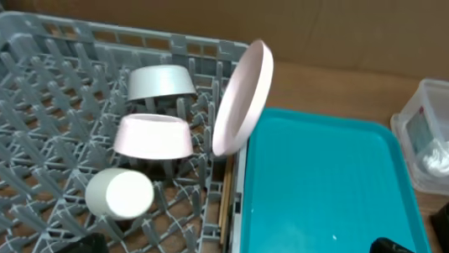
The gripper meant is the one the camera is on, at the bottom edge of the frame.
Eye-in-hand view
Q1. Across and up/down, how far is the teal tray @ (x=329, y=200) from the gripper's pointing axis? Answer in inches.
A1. Move 6 inches right and 8 inches down.

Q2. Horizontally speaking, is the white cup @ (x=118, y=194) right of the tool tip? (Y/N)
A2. N

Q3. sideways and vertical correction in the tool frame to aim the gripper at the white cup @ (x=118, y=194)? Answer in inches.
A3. The gripper should go 6 inches left and 4 inches down.

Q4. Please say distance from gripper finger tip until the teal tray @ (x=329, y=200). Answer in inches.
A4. Something like 16 inches.

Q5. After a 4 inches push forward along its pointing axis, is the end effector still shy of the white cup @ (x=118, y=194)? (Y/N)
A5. Y

